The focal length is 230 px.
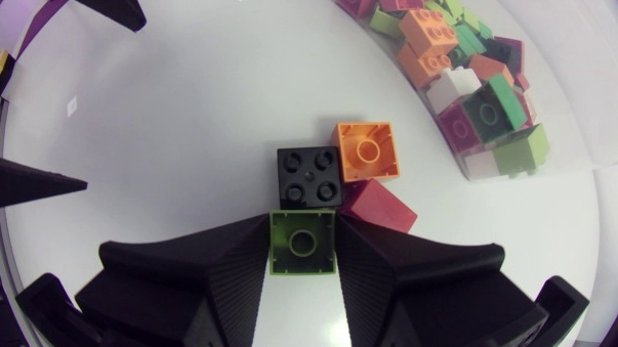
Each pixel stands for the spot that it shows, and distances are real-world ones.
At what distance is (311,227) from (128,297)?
3.38 inches

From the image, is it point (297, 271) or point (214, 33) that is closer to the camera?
point (297, 271)

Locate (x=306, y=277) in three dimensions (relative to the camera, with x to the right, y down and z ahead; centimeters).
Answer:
(-0.1, 6.1, 12.5)

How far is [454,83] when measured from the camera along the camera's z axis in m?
0.114

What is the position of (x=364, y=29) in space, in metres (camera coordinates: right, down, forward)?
(0.046, -0.118, 0.161)

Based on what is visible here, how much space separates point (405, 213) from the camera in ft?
0.348

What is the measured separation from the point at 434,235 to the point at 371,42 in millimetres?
154

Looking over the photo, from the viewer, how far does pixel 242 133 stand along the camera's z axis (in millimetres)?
138

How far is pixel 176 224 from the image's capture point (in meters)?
0.123

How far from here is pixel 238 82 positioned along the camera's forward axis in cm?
14.4

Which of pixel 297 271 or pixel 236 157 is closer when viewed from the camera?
pixel 297 271

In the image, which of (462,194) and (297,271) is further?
(462,194)

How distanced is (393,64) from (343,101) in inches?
2.25

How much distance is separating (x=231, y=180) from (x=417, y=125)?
0.131 meters

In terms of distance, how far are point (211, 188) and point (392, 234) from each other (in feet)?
0.341

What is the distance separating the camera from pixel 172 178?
12.8 centimetres

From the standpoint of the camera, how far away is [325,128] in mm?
144

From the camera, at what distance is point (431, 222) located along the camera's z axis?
0.457ft

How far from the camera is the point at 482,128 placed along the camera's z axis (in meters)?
0.111

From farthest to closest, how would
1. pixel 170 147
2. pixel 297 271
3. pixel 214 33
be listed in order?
pixel 214 33, pixel 170 147, pixel 297 271

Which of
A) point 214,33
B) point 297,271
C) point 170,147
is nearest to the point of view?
point 297,271

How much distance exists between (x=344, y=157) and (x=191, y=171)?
92 millimetres

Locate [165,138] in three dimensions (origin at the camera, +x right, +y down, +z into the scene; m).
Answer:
(-0.095, -0.022, 0.132)
